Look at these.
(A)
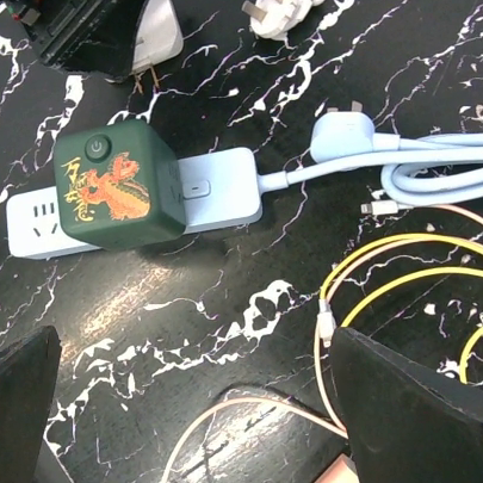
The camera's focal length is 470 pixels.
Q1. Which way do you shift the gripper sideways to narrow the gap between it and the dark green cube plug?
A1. left

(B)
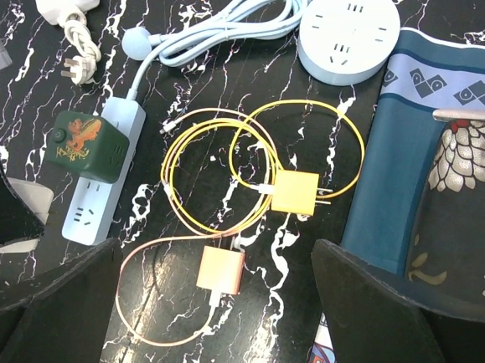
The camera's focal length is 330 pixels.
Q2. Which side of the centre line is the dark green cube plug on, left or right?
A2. left

